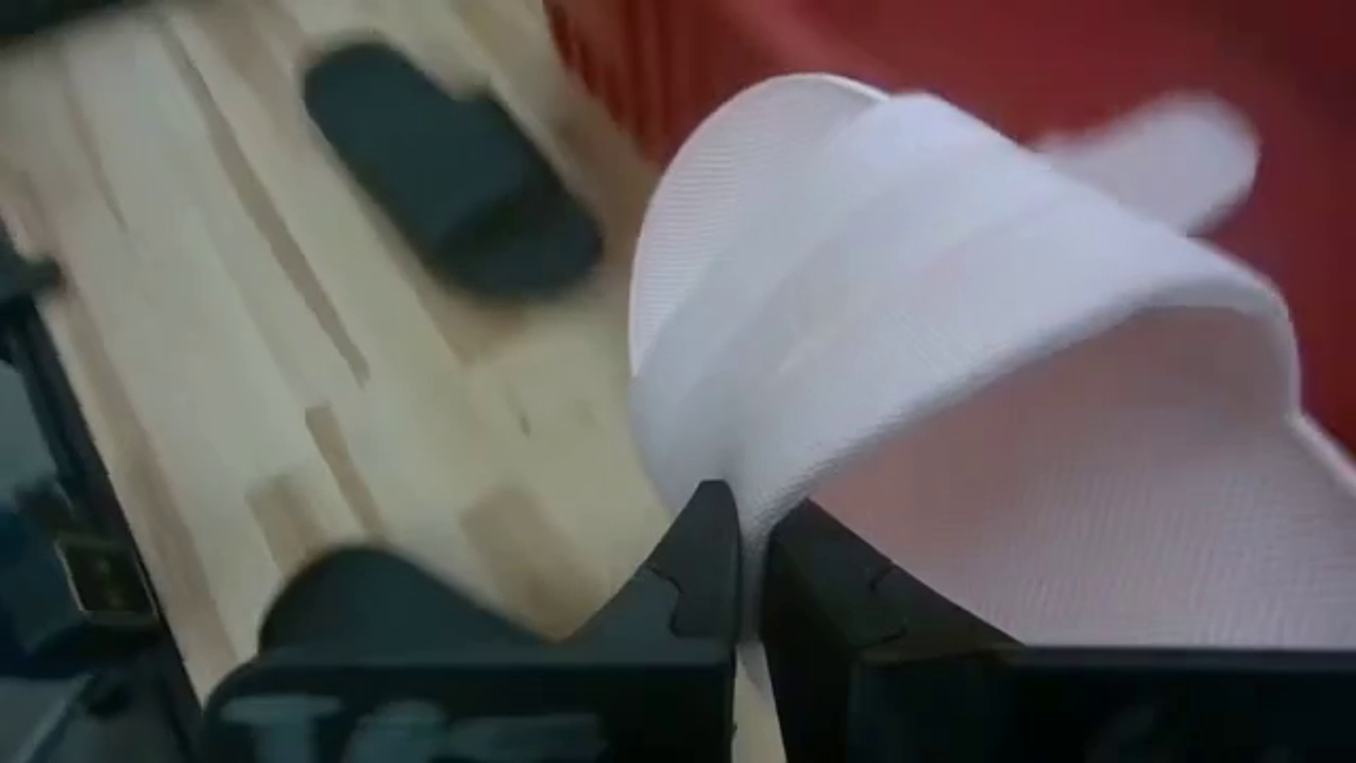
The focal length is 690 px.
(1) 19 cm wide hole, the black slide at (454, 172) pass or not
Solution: yep
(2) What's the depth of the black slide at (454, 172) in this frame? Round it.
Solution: Maybe 39 cm.
